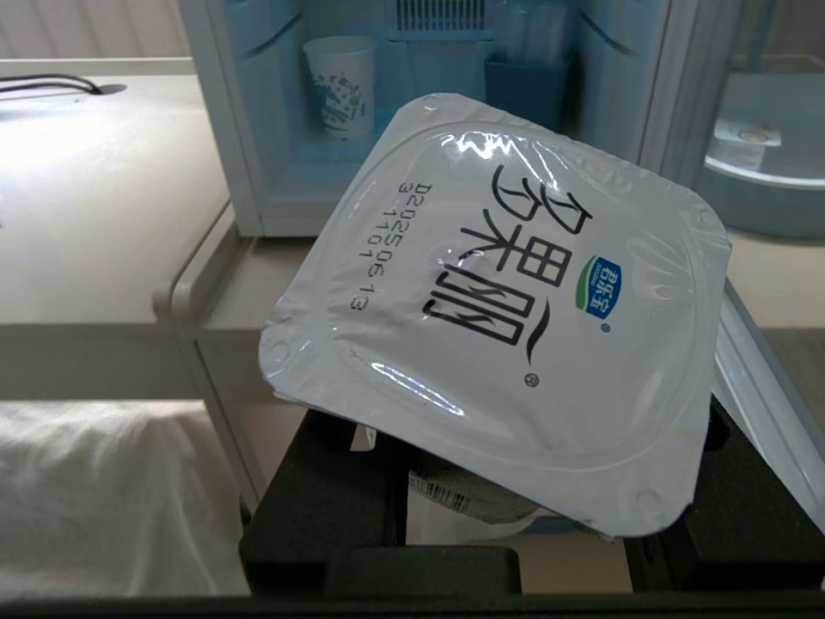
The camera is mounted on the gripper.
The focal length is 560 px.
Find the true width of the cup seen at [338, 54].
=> 59 mm.
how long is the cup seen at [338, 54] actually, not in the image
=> 100 mm.
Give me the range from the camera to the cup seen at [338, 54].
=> 540 mm.
